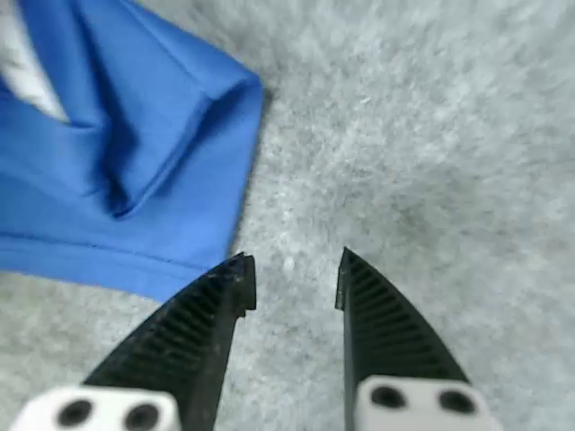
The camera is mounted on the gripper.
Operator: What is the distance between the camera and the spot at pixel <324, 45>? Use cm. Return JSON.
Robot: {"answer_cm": 11.4}
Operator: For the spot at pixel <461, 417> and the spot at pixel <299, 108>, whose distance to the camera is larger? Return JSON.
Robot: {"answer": "spot at pixel <299, 108>"}
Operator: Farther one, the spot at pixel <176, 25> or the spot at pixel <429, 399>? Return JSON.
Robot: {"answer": "spot at pixel <176, 25>"}
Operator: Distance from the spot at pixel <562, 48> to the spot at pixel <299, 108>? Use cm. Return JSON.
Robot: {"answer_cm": 7.3}
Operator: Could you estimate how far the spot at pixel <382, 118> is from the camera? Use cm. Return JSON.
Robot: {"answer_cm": 12.3}
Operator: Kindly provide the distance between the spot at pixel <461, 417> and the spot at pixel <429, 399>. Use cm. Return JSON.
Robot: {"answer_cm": 0.6}
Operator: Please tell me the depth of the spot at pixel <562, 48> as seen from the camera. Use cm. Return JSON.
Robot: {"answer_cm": 11.0}
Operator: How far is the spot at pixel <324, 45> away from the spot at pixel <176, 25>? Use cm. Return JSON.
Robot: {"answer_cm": 4.1}
